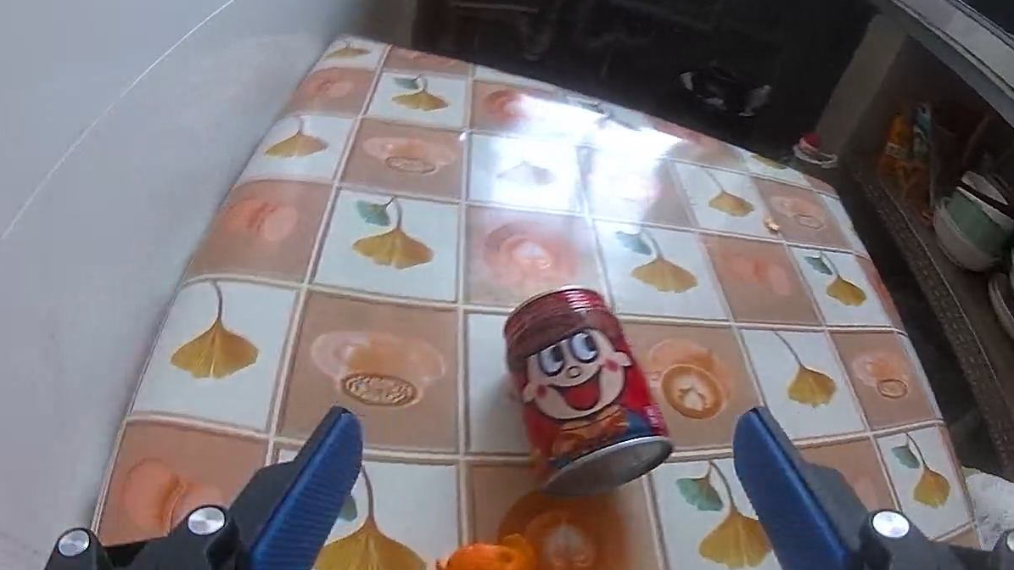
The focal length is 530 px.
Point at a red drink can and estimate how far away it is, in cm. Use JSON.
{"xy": [591, 411], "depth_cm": 21.7}
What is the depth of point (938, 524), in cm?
27.2
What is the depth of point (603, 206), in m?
0.416
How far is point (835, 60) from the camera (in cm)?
104.4
